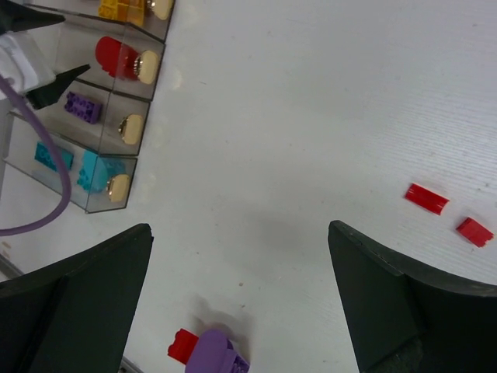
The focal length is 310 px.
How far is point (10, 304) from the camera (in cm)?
6.2
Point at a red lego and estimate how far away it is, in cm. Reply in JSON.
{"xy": [471, 229], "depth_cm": 26.5}
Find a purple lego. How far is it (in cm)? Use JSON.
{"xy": [80, 106], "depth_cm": 45.3}
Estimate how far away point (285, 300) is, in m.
0.354
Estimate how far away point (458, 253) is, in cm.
27.9
